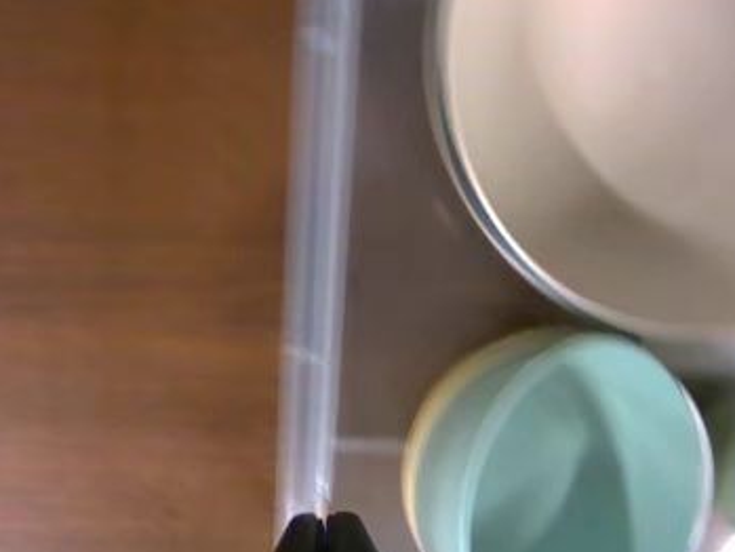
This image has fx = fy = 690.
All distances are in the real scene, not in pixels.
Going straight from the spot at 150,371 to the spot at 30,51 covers 15.1 centimeters.
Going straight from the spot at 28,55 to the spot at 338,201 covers 15.0 centimeters.
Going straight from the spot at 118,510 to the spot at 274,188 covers 16.6 centimeters.
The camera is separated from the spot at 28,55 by 29.5 centimeters.
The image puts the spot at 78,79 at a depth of 29.8 centimeters.
